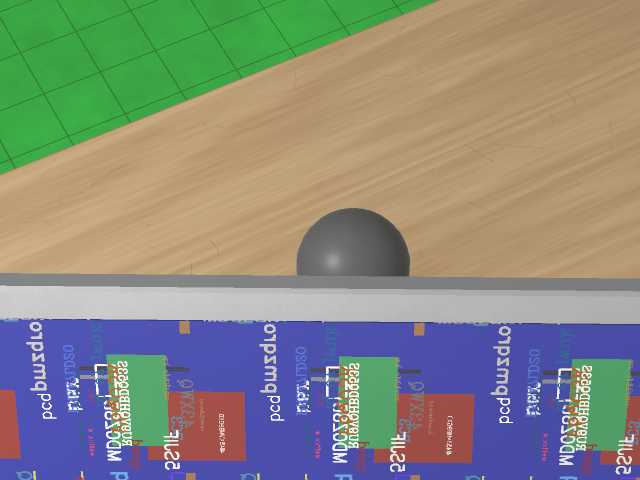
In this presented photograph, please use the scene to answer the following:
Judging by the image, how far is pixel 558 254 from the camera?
74.8 cm

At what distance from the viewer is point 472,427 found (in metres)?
0.531

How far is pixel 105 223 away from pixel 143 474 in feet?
0.754

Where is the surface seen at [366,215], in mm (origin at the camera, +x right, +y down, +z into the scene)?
(16, -8, 713)

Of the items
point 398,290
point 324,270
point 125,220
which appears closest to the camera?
point 398,290

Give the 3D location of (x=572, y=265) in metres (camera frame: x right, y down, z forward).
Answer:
(0.091, 0.009, 0.745)

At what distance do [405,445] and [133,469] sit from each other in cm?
7.1

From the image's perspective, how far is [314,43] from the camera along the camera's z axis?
1.937m

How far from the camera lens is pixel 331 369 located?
52.3cm

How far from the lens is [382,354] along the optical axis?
520mm

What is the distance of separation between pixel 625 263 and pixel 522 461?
223 mm

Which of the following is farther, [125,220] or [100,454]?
[125,220]

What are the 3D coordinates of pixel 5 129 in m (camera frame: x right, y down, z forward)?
(-0.286, -0.101, 1.880)

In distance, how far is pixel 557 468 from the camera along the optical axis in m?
0.537

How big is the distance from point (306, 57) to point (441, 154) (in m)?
0.070

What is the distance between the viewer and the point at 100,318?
0.517 metres

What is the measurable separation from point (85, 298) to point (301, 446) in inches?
2.74

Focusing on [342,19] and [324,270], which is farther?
[342,19]

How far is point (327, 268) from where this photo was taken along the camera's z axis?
27.72 inches

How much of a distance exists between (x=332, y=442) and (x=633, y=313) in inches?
3.34

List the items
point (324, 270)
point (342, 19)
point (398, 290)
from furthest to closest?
1. point (342, 19)
2. point (324, 270)
3. point (398, 290)

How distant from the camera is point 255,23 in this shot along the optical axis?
76.88 inches
